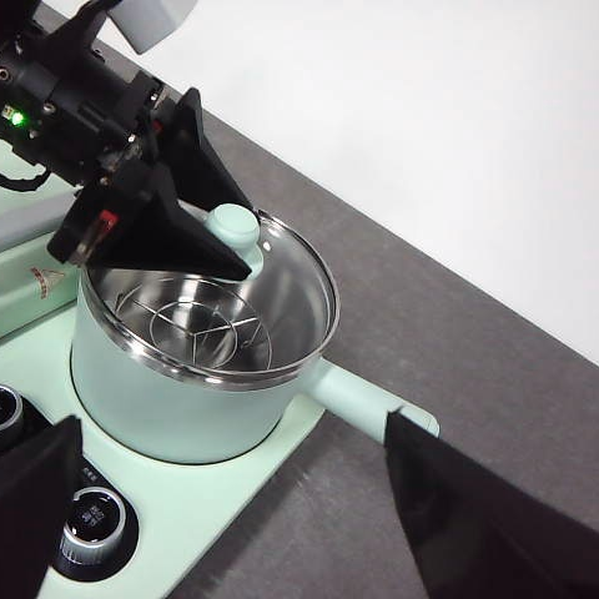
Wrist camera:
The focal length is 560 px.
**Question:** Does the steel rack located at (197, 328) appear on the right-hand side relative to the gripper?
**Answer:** No.

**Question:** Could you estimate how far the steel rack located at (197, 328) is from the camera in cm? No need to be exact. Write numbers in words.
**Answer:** Forty centimetres.

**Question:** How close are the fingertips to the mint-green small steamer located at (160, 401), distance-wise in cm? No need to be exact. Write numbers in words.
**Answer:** Nineteen centimetres.

